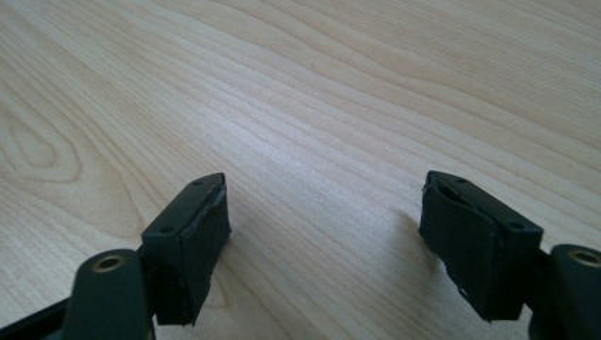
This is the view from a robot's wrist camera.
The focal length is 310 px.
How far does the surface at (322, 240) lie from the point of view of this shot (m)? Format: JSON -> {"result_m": 0.103}
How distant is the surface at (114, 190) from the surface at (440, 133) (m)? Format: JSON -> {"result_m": 0.129}
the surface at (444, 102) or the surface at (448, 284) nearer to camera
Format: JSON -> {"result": "surface at (448, 284)"}
